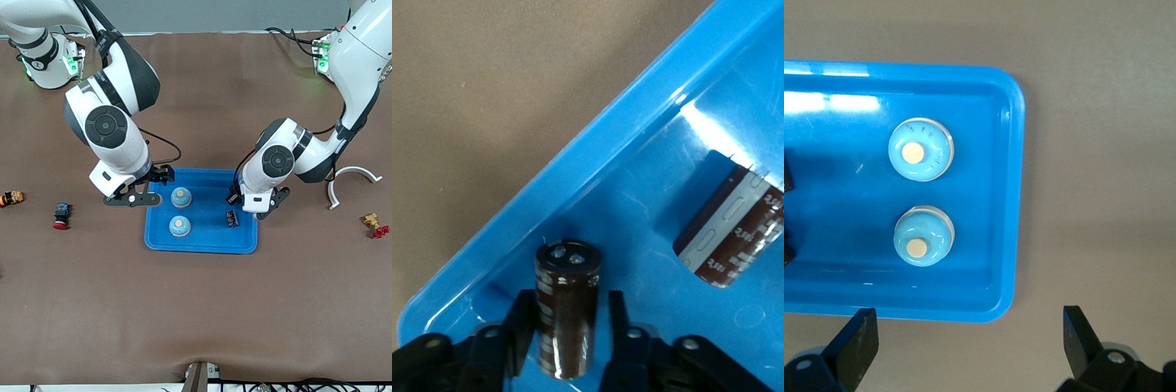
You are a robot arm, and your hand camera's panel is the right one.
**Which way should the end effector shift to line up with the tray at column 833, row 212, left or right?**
The tray at column 833, row 212? left.

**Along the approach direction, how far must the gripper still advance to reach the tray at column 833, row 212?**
19.1 cm.

